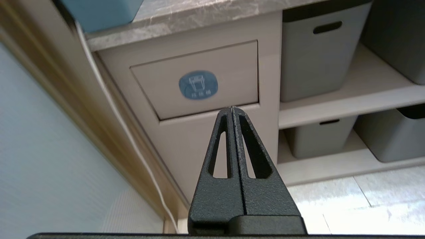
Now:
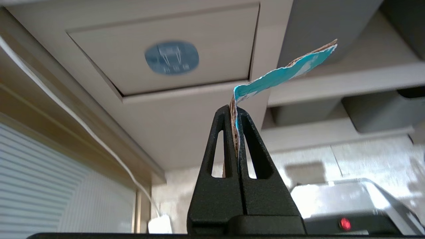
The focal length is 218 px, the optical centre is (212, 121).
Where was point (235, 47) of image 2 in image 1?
[244, 74]
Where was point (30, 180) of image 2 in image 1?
[90, 177]
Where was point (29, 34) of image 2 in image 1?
[107, 70]
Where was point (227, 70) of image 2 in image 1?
[240, 95]
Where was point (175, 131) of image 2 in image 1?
[200, 154]
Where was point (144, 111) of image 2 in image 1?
[175, 133]
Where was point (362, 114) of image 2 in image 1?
[378, 143]
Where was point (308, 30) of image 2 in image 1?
[303, 63]
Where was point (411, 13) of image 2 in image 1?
[394, 49]
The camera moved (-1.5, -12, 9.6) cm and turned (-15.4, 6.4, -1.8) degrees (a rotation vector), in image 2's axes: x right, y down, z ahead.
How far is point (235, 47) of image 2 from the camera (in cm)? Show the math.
Same point in image 1: (244, 74)
Lens distortion: small
With the camera's turn undone = (244, 74) rotated by (15.4, -6.4, 1.8) degrees = (224, 9)
Parallax in y = 9 - 47 = -38 px
Pixels from centre = 9 - 121 = -112 px
Depth = (focal length * move down - pixels from centre * move ahead) / parallax = (218 * (-12) - (-112) * 9.6) / (-38) = (-2616 - (-1075.2)) / (-38) = -1540.8 / (-38) = 40.5 cm
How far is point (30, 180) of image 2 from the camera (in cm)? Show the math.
Same point in image 1: (90, 177)
Lens distortion: small
With the camera's turn undone = (90, 177) rotated by (15.4, -6.4, 1.8) degrees = (59, 115)
Parallax in y = 115 - 180 = -65 px
Pixels from centre = 115 - 121 = -6 px
Depth = (focal length * move down - pixels from centre * move ahead) / parallax = (218 * (-12) - (-6) * 9.6) / (-65) = (-2616 - (-57.6)) / (-65) = -2558.4 / (-65) = 39.4 cm
